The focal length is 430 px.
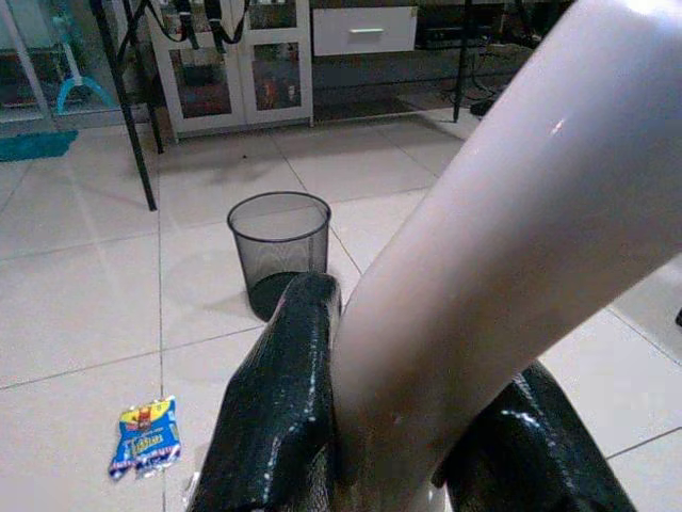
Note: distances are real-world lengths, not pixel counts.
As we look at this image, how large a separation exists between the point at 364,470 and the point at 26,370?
1.06 meters

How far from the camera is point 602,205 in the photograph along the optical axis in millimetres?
64

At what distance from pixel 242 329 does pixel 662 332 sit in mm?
935

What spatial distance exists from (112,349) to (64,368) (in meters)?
0.09

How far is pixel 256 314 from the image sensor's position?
3.315 ft

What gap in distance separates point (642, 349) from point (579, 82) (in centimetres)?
107.1

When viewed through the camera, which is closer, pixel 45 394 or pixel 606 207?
pixel 606 207

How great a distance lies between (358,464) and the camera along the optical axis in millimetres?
64

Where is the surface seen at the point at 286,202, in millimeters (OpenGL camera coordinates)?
(-127, 117, -1021)

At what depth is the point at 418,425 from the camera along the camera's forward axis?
2.37 inches

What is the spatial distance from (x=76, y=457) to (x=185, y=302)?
0.39m

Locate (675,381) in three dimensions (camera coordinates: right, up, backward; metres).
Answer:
(0.660, -0.255, -0.847)

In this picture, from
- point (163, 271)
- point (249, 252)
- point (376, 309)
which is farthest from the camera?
point (163, 271)

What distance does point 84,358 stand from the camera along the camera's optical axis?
909mm

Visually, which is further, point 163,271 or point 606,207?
point 163,271

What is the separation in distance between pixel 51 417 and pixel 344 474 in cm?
94.8

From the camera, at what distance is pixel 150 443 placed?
0.75m

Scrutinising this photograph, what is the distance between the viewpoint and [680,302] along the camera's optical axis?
1.03 metres

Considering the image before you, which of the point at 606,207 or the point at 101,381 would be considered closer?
the point at 606,207

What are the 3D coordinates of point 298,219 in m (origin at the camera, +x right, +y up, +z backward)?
(-0.099, 0.078, -1.039)

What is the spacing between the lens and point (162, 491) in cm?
68.8

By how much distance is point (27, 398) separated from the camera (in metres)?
0.83

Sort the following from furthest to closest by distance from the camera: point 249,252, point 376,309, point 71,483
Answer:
point 249,252 → point 71,483 → point 376,309
